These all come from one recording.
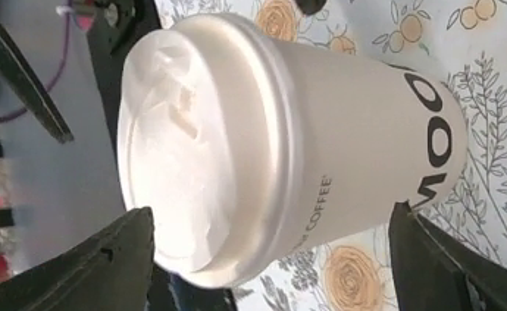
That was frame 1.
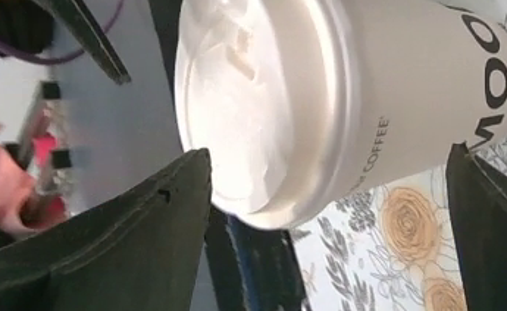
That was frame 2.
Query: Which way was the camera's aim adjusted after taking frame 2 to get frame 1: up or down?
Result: Up.
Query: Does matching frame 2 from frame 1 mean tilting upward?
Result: No.
